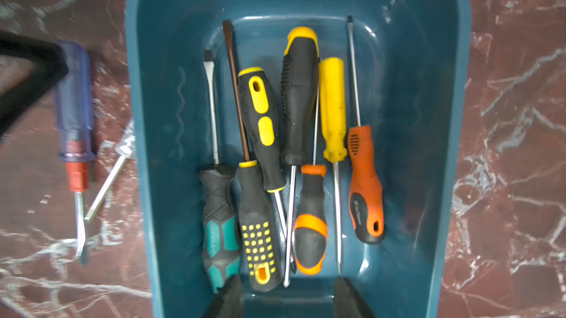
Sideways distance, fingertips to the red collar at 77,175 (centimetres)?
16.5 cm left
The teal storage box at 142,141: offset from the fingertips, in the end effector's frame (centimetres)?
7.5 cm left, 4.7 cm up and 4.2 cm forward
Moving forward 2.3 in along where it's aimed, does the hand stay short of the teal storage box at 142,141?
no
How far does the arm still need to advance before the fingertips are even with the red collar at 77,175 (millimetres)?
around 85 mm
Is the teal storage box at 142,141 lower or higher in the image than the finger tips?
higher
